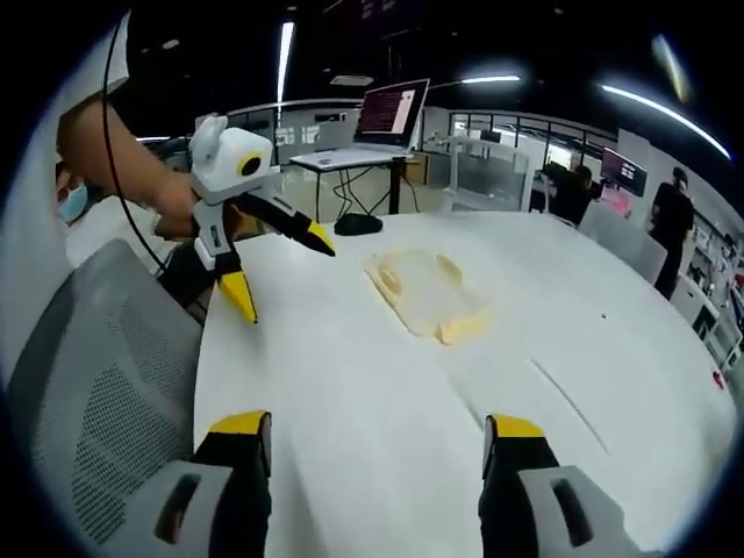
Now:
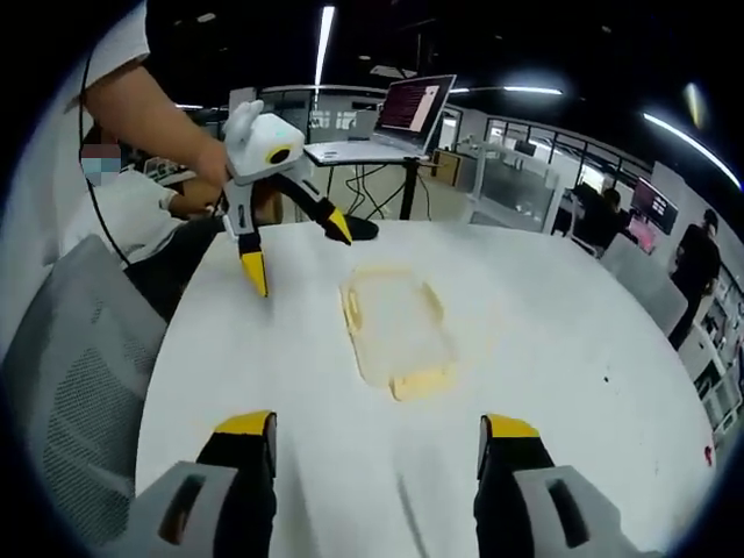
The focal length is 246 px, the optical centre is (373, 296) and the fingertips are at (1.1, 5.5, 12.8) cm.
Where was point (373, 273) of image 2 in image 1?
[393, 254]
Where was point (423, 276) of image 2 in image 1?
[437, 251]
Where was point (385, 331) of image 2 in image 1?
[418, 295]
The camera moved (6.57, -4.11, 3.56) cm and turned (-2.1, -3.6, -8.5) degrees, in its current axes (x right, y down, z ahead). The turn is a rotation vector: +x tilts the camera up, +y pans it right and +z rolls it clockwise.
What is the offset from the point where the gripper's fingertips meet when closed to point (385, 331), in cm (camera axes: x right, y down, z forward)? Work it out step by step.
In image 1: (418, 295)
Lens distortion: small
Corrected for the turn = (418, 295) rotated by (2.1, 3.6, 8.5) degrees = (434, 294)
Parallax in x = 434 - 385 = 49 px
Pixels from centre = 434 - 373 = 61 px
Depth = (focal length · move right - pixels from centre · move ahead) / parallax = (246 · 6.57 - 61 · 3.56) / 49 = (1616.22 - 217.16) / 49 = 1399.06 / 49 = 28.6 cm
Right of the camera ≈ 1.3 cm
Down from the camera ≈ 4.2 cm
Offset = (right, down, depth) - fingertips = (1.3, 4.2, 28.6) - (1.1, 5.5, 12.8) = (0.2, -1.3, 15.8) cm
Between the fingers? no
